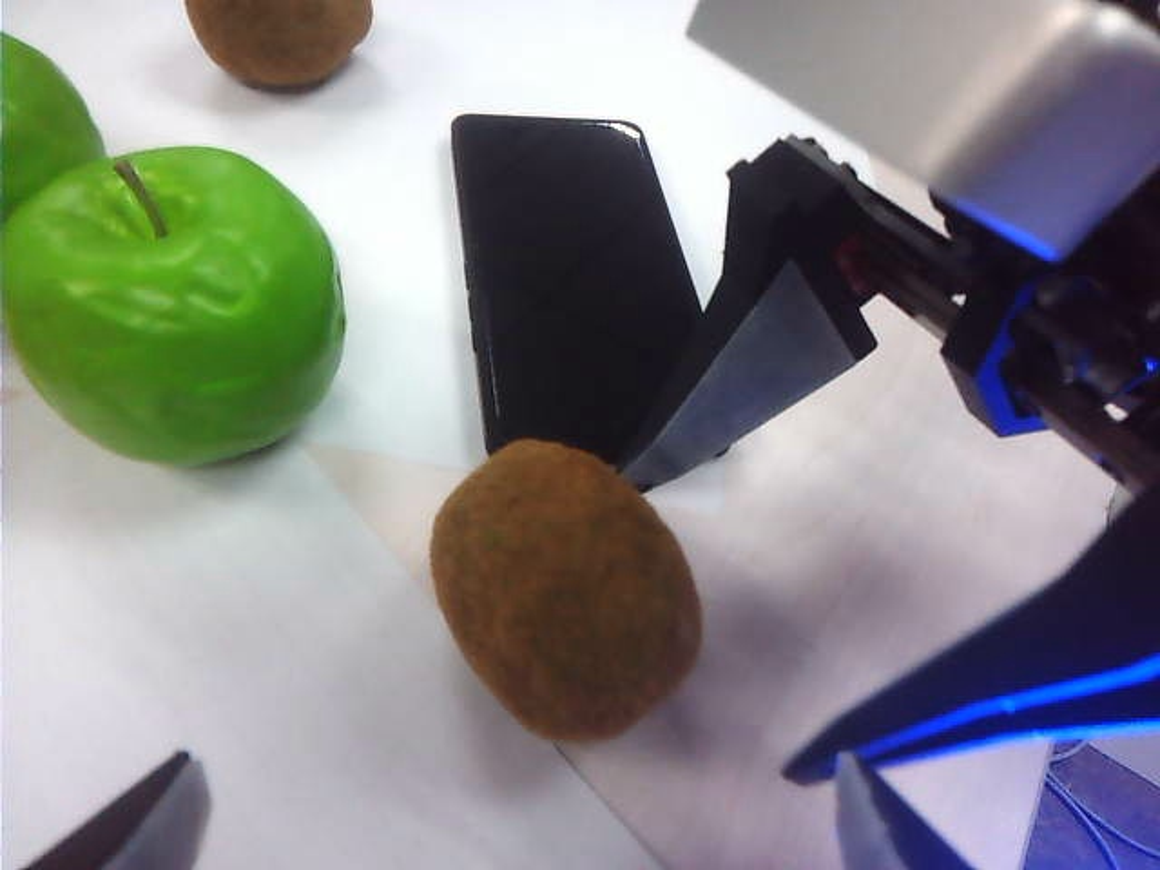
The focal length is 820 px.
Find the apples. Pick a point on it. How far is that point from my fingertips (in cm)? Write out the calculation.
Where the fingertips would meet: at (515, 766), depth ~ 9.5 cm
Apples: at (171, 299), depth ~ 18.2 cm
Forward = object depth - fingertip depth = 18.2 - 9.5 = 8.7 cm
Right of the fingertips ~ -8.4 cm
Down from the fingertips ~ -6.8 cm
Straight-line distance = sqrt(forward**2 + right**2 + down**2) = sqrt(8.7**2 + (-8.4)**2 + (-6.8)**2) = 13.9 cm
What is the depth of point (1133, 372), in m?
0.14
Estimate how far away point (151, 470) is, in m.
0.23
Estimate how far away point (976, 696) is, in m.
0.13
